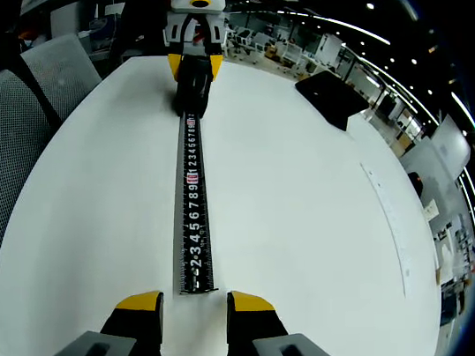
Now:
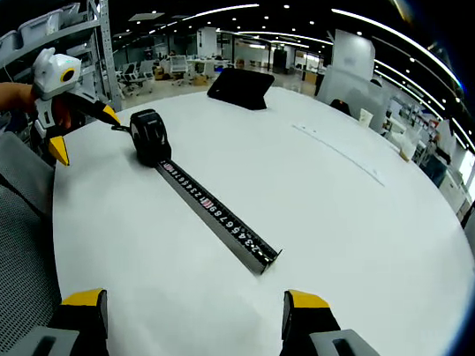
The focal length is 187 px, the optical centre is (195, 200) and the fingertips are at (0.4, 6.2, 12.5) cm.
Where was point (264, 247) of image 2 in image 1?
[206, 268]
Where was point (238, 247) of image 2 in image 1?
[179, 246]
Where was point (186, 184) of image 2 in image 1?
[191, 147]
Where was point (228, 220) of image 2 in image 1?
[196, 210]
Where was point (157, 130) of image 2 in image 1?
[197, 78]
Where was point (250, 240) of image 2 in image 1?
[199, 248]
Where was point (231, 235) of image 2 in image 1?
[183, 229]
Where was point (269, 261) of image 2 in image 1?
[199, 289]
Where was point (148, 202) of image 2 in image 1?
[145, 146]
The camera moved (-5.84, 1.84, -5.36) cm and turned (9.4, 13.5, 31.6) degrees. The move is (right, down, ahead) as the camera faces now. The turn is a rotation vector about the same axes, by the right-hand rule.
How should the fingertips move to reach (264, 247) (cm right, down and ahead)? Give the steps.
In image 1: (206, 268)
Lens distortion: small
With the camera's turn undone = (206, 268) rotated by (-9.4, -13.5, -31.6) degrees = (208, 298)
Parallax in x = 208 - 264 = -56 px
Pixels from centre = 208 - 195 = 13 px
Depth = (focal length · move right - pixels from centre · move ahead) / parallax = (187 · (-5.84) - 13 · (-5.36)) / (-56) = (-1092.08 - (-69.68)) / (-56) = -1022.4 / (-56) = 18.3 cm
Right of the camera ≈ 7.1 cm
Down from the camera ≈ 4.9 cm
From the fingertips = (right, down, depth) - fingertips = (7.1, 4.9, 18.3) - (0.4, 6.2, 12.5) = (6.7, -1.3, 5.8) cm
Is that point where the fingertips would close? no
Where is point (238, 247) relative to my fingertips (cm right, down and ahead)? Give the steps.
In image 1: (179, 246)
Lens distortion: small
With the camera's turn undone = (179, 246) rotated by (-9.4, -13.5, -31.6) degrees = (171, 295)
Parallax in x = 171 - 238 = -67 px
Pixels from centre = 171 - 195 = -24 px
Depth = (focal length · move right - pixels from centre · move ahead) / parallax = (187 · (-5.84) - (-24) · (-5.36)) / (-67) = (-1092.08 - 128.64) / (-67) = -1220.72 / (-67) = 18.2 cm
Right of the camera ≈ 4.4 cm
Down from the camera ≈ 4.7 cm
From the fingertips = (right, down, depth) - fingertips = (4.4, 4.7, 18.2) - (0.4, 6.2, 12.5) = (4.0, -1.5, 5.7) cm
Is that point where the fingertips would close? no
